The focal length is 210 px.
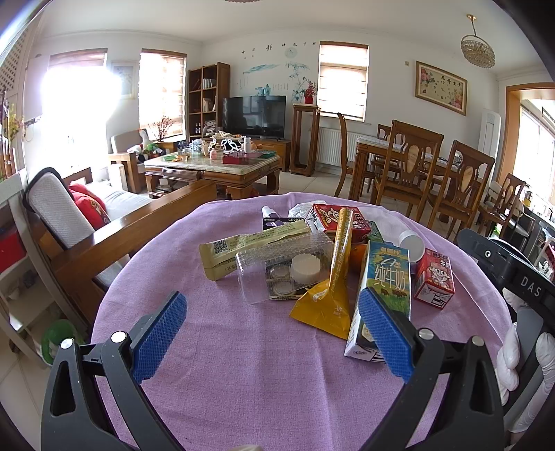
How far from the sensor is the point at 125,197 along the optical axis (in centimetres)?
137.1

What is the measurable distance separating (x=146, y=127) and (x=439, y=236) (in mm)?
3910

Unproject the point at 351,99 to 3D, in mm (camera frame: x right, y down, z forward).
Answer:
(1262, -2107, 2772)

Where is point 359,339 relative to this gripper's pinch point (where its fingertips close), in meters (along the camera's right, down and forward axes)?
(0.069, 0.050, 0.013)

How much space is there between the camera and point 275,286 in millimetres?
225

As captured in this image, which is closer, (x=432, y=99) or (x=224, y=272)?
(x=224, y=272)

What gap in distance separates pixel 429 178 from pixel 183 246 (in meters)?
1.712

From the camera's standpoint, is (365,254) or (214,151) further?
(214,151)

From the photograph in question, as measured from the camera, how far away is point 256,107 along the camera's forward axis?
3134 millimetres

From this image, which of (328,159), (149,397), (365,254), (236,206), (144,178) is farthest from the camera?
(328,159)

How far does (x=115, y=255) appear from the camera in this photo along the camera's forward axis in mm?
622

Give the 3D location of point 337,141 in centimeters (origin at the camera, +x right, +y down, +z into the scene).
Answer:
(102.1, -142.4, 304.5)

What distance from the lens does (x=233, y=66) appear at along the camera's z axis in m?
3.111

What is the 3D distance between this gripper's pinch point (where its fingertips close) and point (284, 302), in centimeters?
9.5

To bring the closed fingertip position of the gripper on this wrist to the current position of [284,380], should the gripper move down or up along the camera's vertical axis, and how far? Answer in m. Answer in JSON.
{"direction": "down", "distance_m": 0.088}

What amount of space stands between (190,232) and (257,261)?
0.137 metres

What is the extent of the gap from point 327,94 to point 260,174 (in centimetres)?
222.6

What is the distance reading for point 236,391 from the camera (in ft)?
0.443

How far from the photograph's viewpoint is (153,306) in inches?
7.36

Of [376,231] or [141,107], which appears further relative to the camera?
[141,107]

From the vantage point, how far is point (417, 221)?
147.3 centimetres

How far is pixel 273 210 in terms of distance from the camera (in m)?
0.372

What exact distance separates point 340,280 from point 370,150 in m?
1.735

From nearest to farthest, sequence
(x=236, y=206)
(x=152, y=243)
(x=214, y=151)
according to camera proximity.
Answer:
(x=152, y=243), (x=236, y=206), (x=214, y=151)

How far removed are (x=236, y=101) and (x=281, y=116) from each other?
2.956 feet

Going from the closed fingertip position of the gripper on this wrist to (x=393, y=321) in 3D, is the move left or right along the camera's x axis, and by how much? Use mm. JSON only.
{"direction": "right", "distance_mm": 50}

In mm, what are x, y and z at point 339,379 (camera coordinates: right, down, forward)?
(57, 125, 145)
